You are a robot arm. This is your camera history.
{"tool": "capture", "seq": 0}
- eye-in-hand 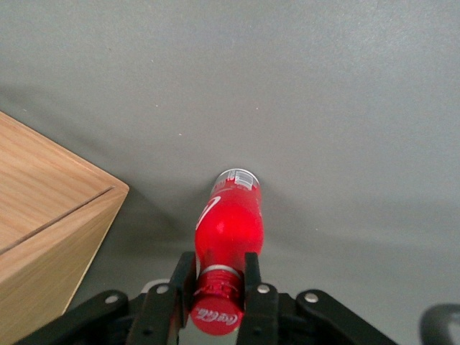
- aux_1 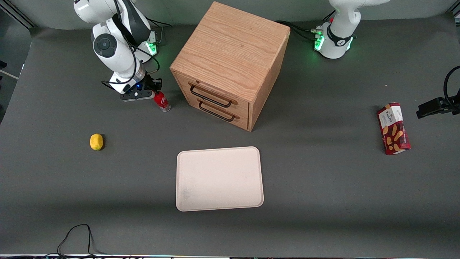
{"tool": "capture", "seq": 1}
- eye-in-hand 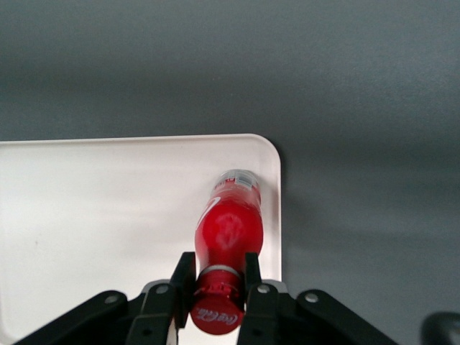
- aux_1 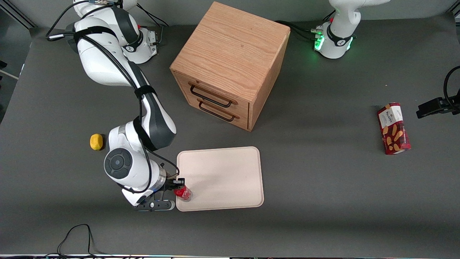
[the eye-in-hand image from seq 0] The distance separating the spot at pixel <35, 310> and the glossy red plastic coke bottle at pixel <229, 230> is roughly 7.4 inches.
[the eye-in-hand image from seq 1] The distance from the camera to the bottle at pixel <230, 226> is 6.6 inches.
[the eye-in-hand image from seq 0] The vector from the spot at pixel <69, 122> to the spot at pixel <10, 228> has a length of 6.3 inches.
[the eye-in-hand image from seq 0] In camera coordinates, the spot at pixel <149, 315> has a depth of 3.5 inches.
